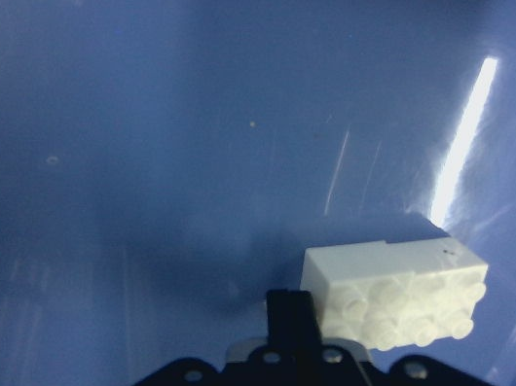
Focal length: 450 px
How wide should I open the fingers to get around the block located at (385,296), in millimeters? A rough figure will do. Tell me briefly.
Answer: About 34 mm, judging by the image.
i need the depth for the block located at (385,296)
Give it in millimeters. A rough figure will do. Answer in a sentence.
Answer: The block located at (385,296) sits about 149 mm away.
